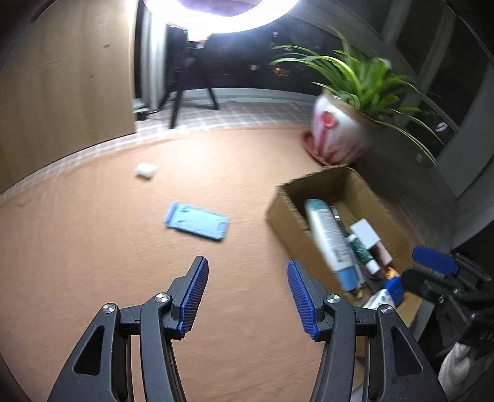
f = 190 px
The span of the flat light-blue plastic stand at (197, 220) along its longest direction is 8.5 centimeters.
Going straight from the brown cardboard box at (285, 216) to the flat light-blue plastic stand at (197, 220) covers 11.4 centimeters.
